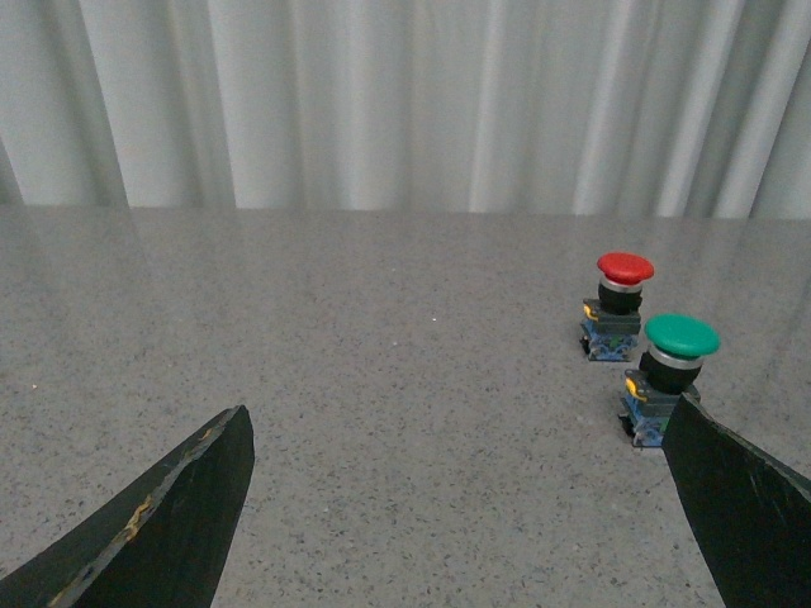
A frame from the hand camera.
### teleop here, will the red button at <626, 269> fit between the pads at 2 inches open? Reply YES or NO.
YES

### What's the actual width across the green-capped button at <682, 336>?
~1.4 inches

